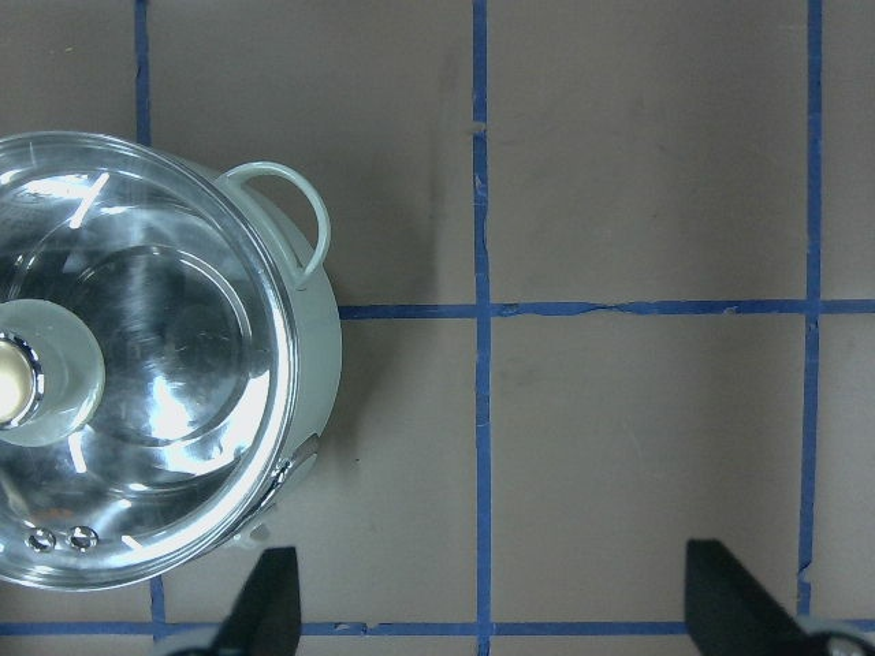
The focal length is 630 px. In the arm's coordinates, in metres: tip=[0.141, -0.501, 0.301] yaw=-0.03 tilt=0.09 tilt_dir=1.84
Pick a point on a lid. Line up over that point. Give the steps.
Lid: at (164, 369)
Going straight down, the gripper lands at: (470, 406)
Gap right in the picture ~ -0.205 m
Gap up in the picture ~ 0.032 m
Picture right, in the arm's axes = (cos(yaw), sin(yaw)) = (cos(-0.03), sin(-0.03)) = (1.000, -0.030)
Picture up, in the arm's axes = (-sin(yaw), cos(yaw)) = (0.030, 1.000)
Move = gap right * picture right + gap up * picture up = -0.205 * (1.000, -0.030) + 0.032 * (0.030, 1.000) = (-0.204, 0.038) m
Target = tip + move = (0.141, -0.501) + (-0.204, 0.038) = (-0.063, -0.463) m
Length of the move = sqrt((-0.204)**2 + 0.038**2) = 0.208 m
Already lined up (within 0.02 m)? 0.208 >= 0.02, so no
